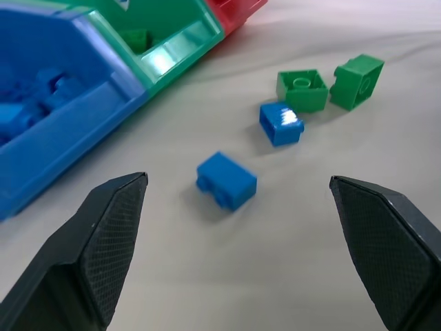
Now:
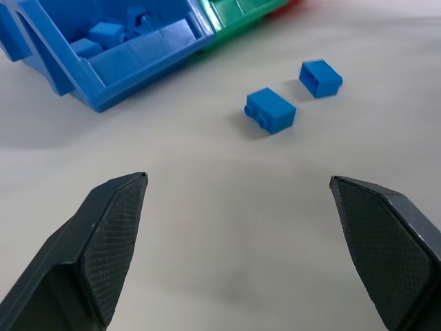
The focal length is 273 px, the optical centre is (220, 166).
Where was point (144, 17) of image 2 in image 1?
[59, 82]
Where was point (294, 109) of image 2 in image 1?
[255, 178]
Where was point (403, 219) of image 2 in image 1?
on the gripper
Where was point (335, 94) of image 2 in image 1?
[297, 141]
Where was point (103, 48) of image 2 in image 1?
[5, 139]
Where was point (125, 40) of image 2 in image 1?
[30, 124]
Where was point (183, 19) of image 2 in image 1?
[107, 82]
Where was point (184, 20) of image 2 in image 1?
[108, 83]
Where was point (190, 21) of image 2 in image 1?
[115, 83]
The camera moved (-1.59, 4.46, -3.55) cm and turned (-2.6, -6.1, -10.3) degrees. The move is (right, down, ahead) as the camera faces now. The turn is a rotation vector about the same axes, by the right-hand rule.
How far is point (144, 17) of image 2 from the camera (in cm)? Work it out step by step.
In image 1: (59, 82)
Lens distortion: small
With the camera's turn undone = (59, 82) rotated by (2.6, 6.1, 10.3) degrees = (111, 49)
Parallax in x = 111 - 144 = -33 px
Pixels from centre = 111 - 220 = -109 px
Depth = (focal length * move right - pixels from centre * move ahead) / parallax = (273 * (-1.59) - (-109) * (-3.55)) / (-33) = (-434.07 - 386.95) / (-33) = -821.02 / (-33) = 24.9 cm
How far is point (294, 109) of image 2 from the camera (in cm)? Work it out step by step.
In image 1: (255, 178)
Lens distortion: small
With the camera's turn undone = (255, 178) rotated by (2.6, 6.1, 10.3) degrees = (283, 175)
Parallax in y = 175 - 109 = 66 px
Pixels from centre = 175 - 166 = 9 px
Depth = (focal length * move down - pixels from centre * move ahead) / parallax = (273 * 4.46 - 9 * (-3.55)) / 66 = (1217.58 - (-31.95)) / 66 = 1249.53 / 66 = 18.9 cm
